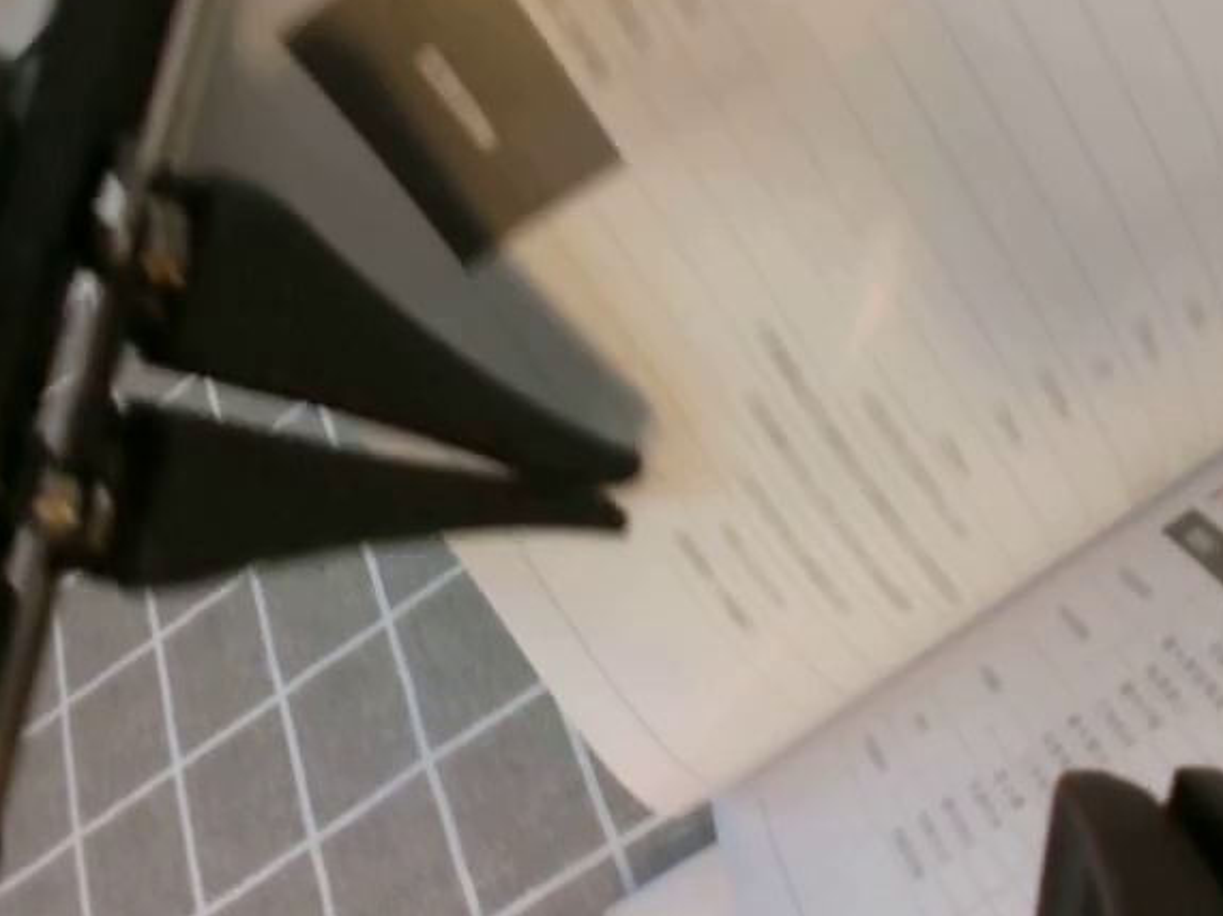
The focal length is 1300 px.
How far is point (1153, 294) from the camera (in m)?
0.224
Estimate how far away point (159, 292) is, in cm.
15.7
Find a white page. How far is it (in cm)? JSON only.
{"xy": [882, 848], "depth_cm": 24.6}
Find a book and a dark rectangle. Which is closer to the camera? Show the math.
Book: pixel (940, 258), depth ≈ 21.3 cm
Dark rectangle: pixel (434, 65), depth ≈ 18.5 cm
Depths: 18.5 < 21.3
Closer to the camera: dark rectangle
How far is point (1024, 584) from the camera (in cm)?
26.0
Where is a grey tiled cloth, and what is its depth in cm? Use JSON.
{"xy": [305, 784], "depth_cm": 35.4}
